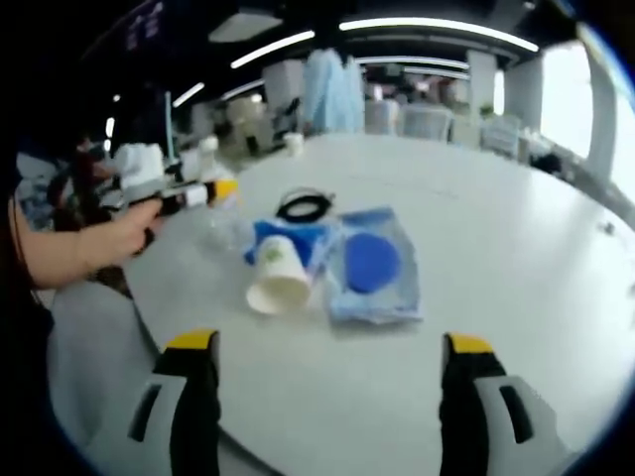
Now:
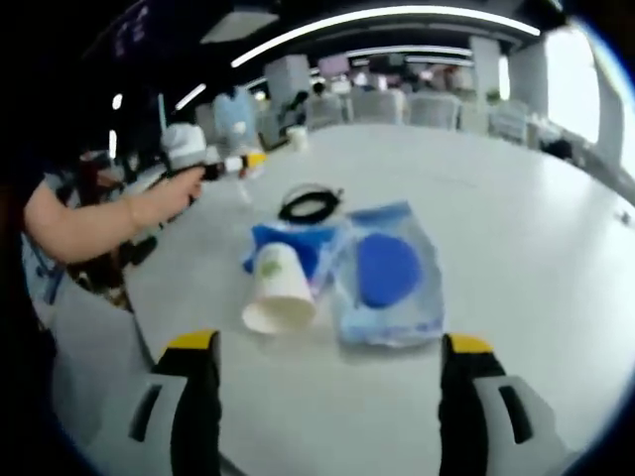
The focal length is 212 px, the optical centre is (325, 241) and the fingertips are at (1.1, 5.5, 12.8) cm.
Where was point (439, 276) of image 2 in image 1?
[415, 268]
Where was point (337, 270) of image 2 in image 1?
[328, 262]
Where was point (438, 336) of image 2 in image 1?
[414, 317]
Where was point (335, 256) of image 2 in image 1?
[327, 250]
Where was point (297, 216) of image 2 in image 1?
[293, 216]
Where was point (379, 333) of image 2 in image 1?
[363, 312]
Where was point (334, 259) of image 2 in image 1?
[326, 253]
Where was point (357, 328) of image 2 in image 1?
[345, 309]
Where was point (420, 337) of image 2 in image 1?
[397, 316]
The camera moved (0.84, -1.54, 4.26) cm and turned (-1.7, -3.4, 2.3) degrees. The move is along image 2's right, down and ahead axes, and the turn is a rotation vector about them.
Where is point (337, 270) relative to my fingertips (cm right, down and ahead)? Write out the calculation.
Same point in image 1: (328, 262)
Lens distortion: small
With the camera's turn undone = (328, 262) rotated by (1.7, 3.4, -2.3) degrees = (341, 255)
Parallax in y = 255 − 270 = -15 px
Pixels from centre = 255 − 241 = 14 px
Depth = (focal length × move down − pixels from centre × move ahead) ÷ parallax = (212 × (-1.54) − 14 × 4.26) ÷ (-15) = (-326.48 − 59.64) ÷ (-15) = -386.12 ÷ (-15) = 25.7 cm
Right of the camera = (x − centre x) × depth ÷ focal length = (337 − 325) × 25.7 ÷ 212 = 1.5 cm
Down from the camera = (y − centre y) × depth ÷ focal length = (270 − 241) × 25.7 ÷ 212 = 3.5 cm
From the fingertips = (right, down, depth) − fingertips = (1.5, 3.5, 25.7) − (1.1, 5.5, 12.8) = (0.4, -2.0, 12.9) cm
Would the fingertips close on that exact spot? no
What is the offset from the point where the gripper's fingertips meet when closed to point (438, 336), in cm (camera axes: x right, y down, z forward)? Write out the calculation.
Same point in image 1: (414, 317)
Lens distortion: too large to triangulate
Estimated depth ≈ 15.8 cm
Right of the camera ≈ 10.1 cm
Down from the camera ≈ 8.6 cm
From the fingertips = (right, down, depth) − fingertips = (10.1, 8.6, 15.8) − (1.1, 5.5, 12.8) = (9.0, 3.1, 3.0) cm
Would the fingertips close on that exact spot? no
